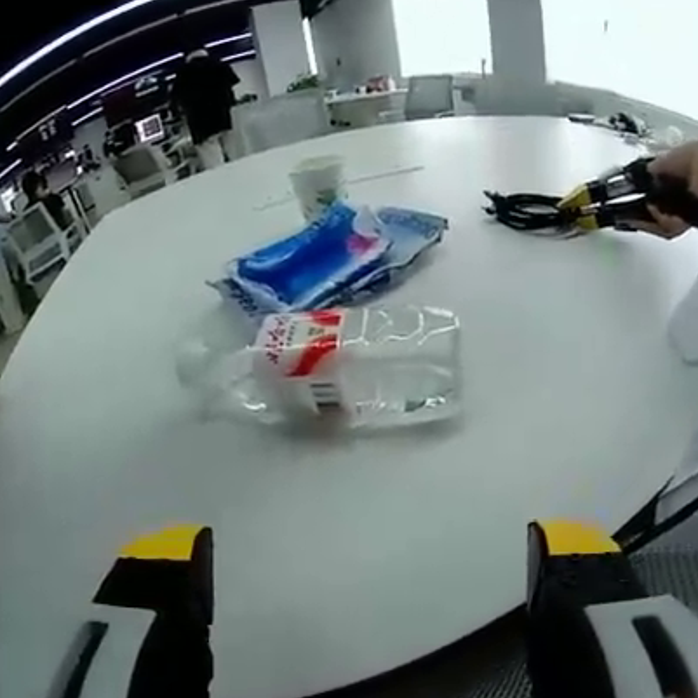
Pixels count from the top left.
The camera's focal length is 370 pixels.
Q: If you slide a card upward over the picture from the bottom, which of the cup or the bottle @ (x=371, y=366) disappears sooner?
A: the bottle
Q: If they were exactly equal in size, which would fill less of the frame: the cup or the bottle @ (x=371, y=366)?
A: the cup
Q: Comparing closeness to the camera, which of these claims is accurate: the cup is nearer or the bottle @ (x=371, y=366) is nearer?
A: the bottle is nearer
